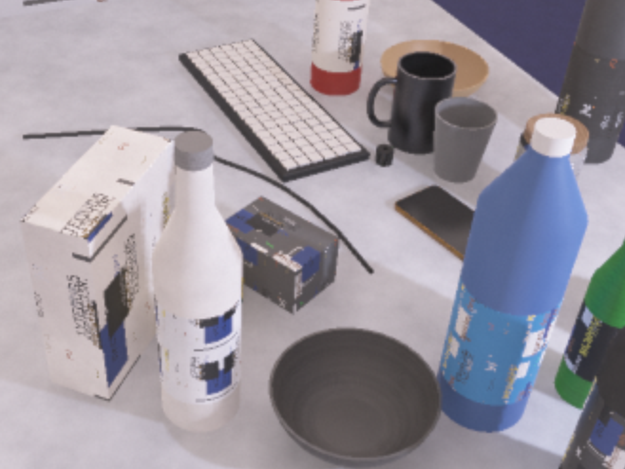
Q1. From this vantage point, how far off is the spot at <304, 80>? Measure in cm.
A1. 134.2 centimeters

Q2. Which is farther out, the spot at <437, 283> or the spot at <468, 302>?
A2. the spot at <437, 283>

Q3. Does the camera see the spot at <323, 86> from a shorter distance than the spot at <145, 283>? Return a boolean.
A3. false

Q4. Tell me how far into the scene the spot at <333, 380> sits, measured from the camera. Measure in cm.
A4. 86.5 centimeters

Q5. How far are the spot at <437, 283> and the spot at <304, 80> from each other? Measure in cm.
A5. 47.2 centimeters

